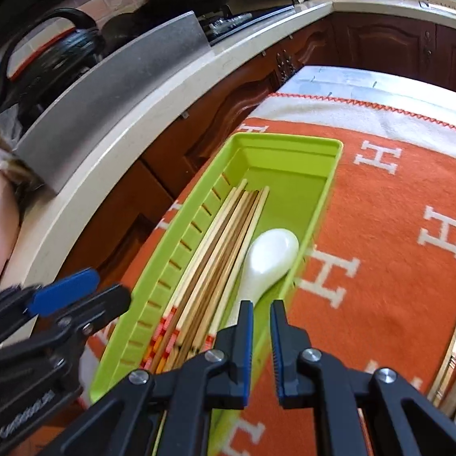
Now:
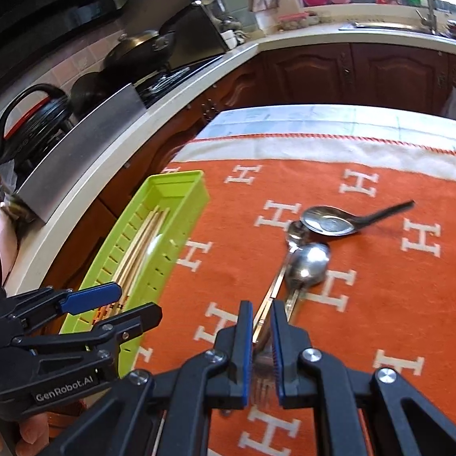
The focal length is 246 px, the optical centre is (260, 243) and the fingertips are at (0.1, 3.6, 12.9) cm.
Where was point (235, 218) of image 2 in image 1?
[386, 224]
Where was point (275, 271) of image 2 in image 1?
[454, 320]
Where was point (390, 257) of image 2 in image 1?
out of view
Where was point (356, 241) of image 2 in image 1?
out of view
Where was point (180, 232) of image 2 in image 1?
[310, 235]
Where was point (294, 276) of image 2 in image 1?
out of view
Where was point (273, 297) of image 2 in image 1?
[454, 356]
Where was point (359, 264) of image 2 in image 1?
out of view
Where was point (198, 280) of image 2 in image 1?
[346, 323]
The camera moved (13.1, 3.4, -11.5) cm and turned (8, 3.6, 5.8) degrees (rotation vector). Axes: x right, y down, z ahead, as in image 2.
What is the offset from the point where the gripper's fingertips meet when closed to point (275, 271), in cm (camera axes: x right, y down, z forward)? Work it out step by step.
Same point in image 1: (454, 320)
Lens distortion: too large to triangulate
Estimated depth ≈ 25.6 cm
Right of the camera = (x − centre x) × depth ÷ focal length = (275 − 260) × 25.6 ÷ 246 = 1.6 cm
Down from the camera = (y − centre y) × depth ÷ focal length = (271 − 243) × 25.6 ÷ 246 = 2.9 cm
Offset = (right, down, depth) − fingertips = (1.6, 2.9, 25.6) − (0.1, 3.6, 12.9) = (1.5, -0.7, 12.7) cm
Is that point where the fingertips would close? no
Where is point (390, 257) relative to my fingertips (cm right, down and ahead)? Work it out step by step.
Same point in image 1: out of view, so can't triangulate
Estimated depth ≈ 22.5 cm
Right of the camera ≈ 13.3 cm
Down from the camera ≈ 1.4 cm
Offset = (right, down, depth) − fingertips = (13.3, 1.4, 22.5) − (0.1, 3.6, 12.9) = (13.2, -2.2, 9.6) cm
Is that point where the fingertips would close? no
